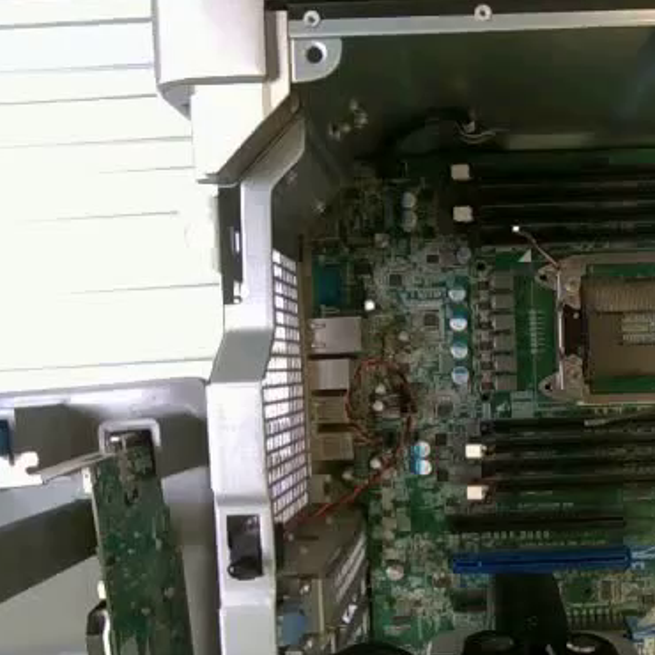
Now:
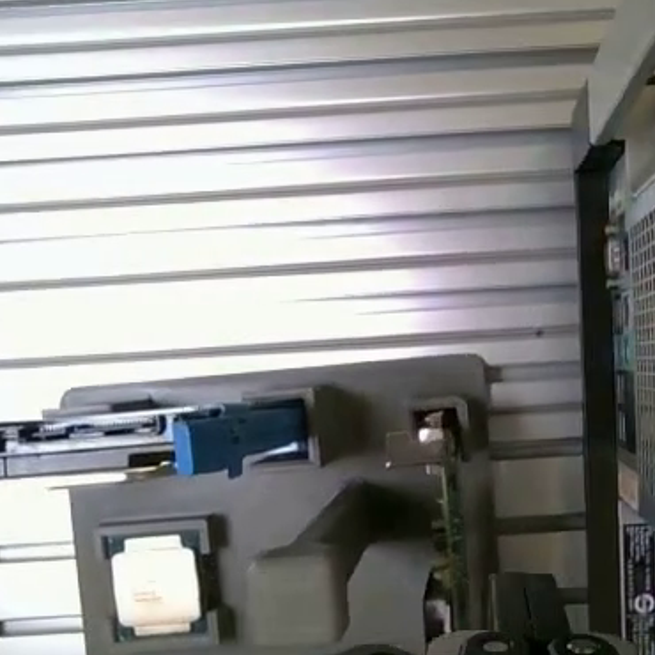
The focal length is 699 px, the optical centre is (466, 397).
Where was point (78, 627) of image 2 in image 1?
out of view
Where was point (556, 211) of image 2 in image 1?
hidden
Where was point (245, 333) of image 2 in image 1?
out of view
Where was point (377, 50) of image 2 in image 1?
[97, 88]
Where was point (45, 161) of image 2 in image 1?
out of view
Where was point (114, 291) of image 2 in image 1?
out of view
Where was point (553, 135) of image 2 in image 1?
hidden
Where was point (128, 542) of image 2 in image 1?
out of view
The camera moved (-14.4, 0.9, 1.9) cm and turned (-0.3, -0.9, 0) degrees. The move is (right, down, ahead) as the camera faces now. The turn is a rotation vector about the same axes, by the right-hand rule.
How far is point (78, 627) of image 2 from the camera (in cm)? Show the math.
Match in image 1: out of view, so can't triangulate
Depth by eye ≈ 35.9 cm
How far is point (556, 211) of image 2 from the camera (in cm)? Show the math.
Match in image 1: hidden, so can't triangulate
Depth by eye ≈ 35.0 cm
